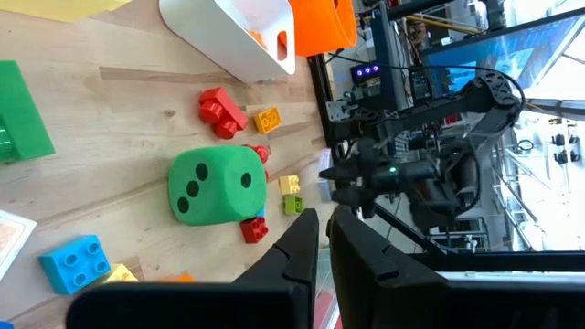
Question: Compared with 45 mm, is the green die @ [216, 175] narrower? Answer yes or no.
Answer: No

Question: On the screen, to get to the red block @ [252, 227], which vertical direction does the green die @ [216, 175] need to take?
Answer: down

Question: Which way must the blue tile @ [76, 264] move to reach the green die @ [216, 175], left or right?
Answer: right

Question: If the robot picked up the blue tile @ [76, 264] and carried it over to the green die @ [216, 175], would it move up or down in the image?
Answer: up

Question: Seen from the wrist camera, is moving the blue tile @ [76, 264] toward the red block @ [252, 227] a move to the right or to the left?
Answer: right

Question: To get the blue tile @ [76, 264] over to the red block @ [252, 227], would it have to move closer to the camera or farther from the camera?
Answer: farther

